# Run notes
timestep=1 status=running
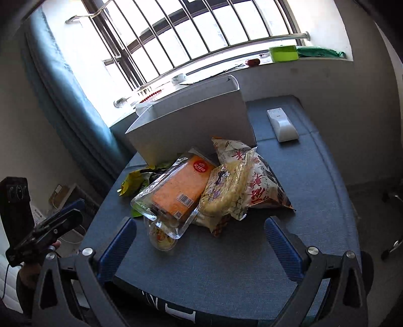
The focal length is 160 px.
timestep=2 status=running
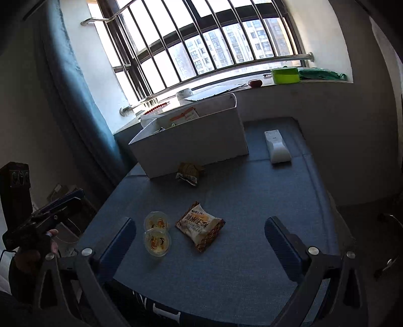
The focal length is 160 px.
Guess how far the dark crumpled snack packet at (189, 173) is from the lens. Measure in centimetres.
33.5
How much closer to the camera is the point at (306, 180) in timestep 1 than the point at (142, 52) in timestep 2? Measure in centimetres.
65.3
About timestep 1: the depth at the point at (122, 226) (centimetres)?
9.0
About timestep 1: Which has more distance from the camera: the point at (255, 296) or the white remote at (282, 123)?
white remote at (282, 123)
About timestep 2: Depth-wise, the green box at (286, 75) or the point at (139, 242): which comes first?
point at (139, 242)
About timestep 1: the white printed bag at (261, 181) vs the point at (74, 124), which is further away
point at (74, 124)
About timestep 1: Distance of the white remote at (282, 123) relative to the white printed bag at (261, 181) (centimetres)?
17.6
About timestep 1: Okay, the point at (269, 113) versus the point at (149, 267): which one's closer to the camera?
point at (149, 267)
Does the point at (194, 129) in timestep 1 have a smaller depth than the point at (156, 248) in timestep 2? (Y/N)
N
